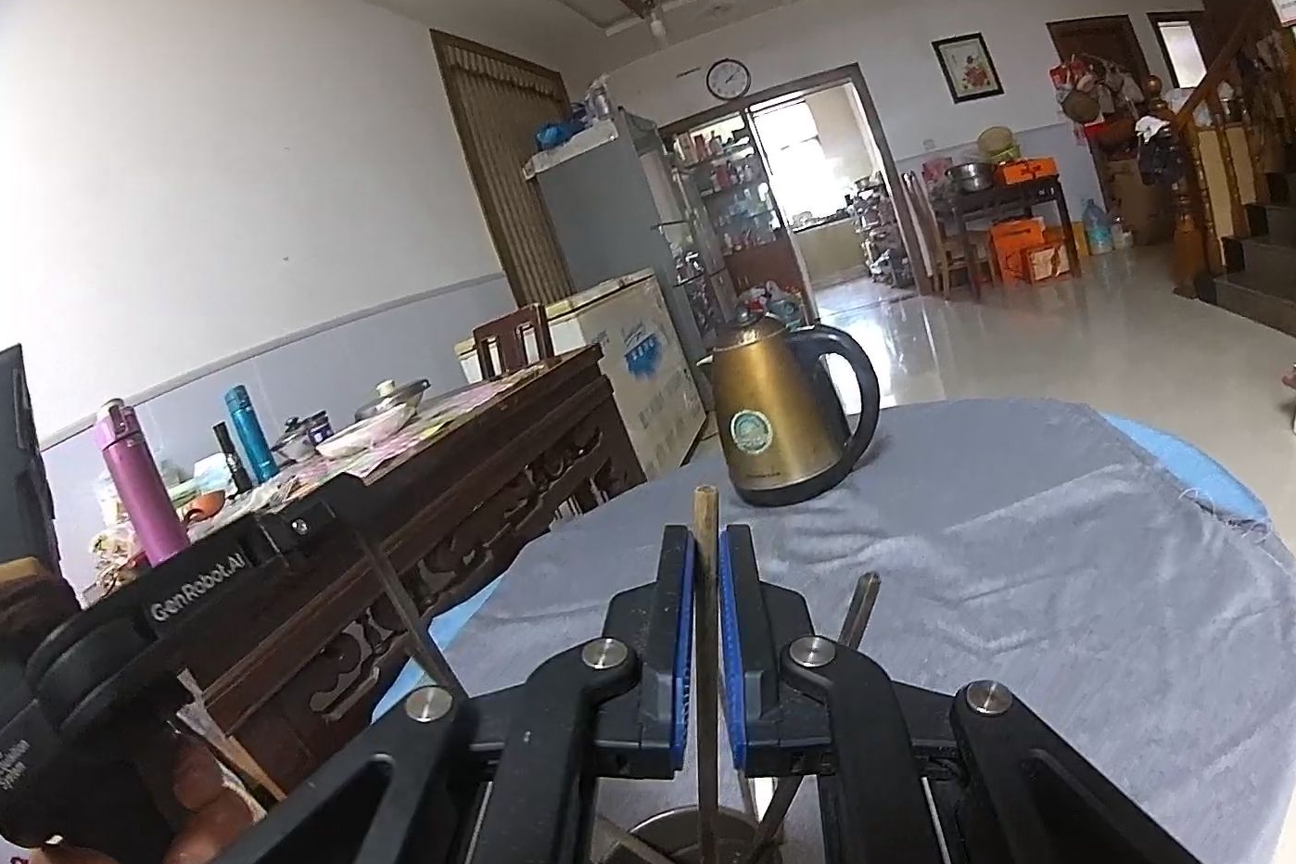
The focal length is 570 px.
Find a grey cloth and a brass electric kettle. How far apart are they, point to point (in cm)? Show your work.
Grey cloth: at (1036, 551), depth ≈ 40.9 cm
Brass electric kettle: at (789, 447), depth ≈ 64.5 cm
Offset across the image ≈ 19.6 cm
Depth offset = 64.5 - 40.9 = 23.6 cm
Straight-line distance = √(offset across the image² + depth offset²) = √(19.6² + 23.6²) = 30.7 cm
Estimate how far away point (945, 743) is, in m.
0.062
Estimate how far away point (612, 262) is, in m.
3.174
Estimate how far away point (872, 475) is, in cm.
65.4
